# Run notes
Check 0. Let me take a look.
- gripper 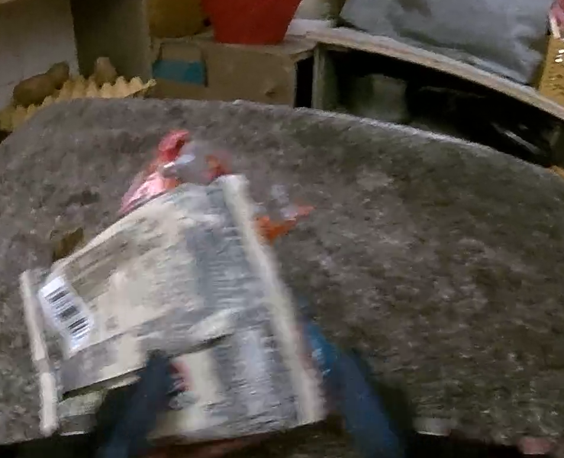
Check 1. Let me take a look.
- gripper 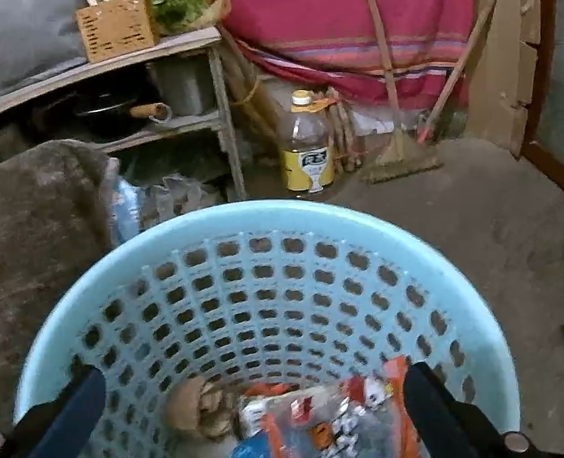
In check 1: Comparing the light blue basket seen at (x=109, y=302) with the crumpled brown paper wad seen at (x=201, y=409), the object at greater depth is the crumpled brown paper wad.
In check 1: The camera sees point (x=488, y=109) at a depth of 51.4 in.
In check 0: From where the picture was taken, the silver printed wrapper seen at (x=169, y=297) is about 4.4 in away.
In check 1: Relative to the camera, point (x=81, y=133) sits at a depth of 33.2 in.
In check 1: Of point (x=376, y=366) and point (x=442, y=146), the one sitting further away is point (x=442, y=146).
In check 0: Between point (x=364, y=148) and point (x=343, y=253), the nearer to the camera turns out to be point (x=343, y=253).
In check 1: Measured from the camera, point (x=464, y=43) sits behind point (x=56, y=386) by 39.4 in.
